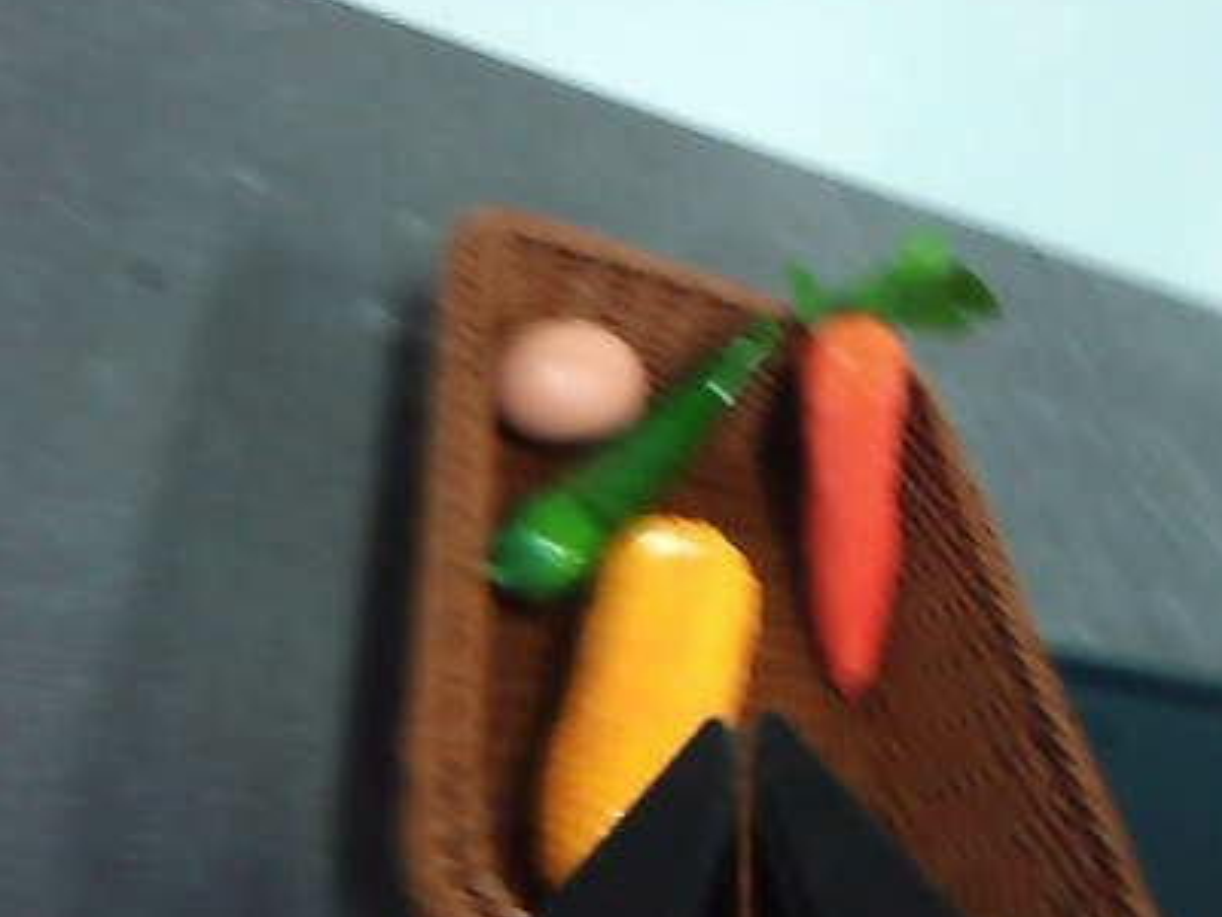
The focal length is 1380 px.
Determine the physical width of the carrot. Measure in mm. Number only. 34
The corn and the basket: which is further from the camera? basket
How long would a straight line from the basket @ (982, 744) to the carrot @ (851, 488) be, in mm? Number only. 103
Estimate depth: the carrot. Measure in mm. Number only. 480
